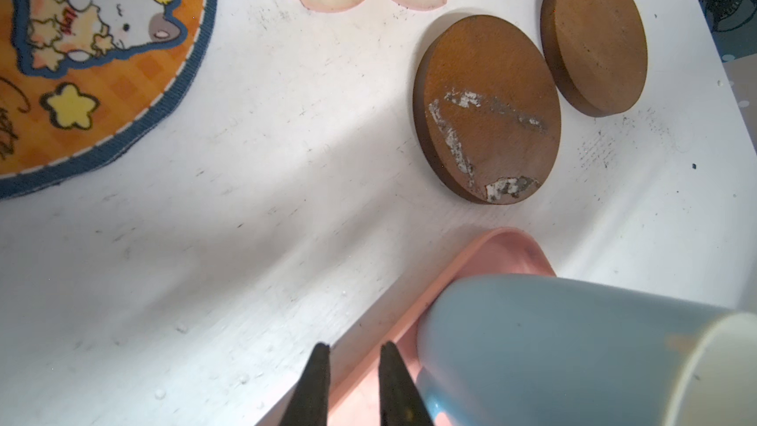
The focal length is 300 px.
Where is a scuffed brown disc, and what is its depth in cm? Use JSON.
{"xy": [485, 91], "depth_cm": 17.7}
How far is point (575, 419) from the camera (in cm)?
7.7
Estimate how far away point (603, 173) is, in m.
0.231
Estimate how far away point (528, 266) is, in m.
0.188
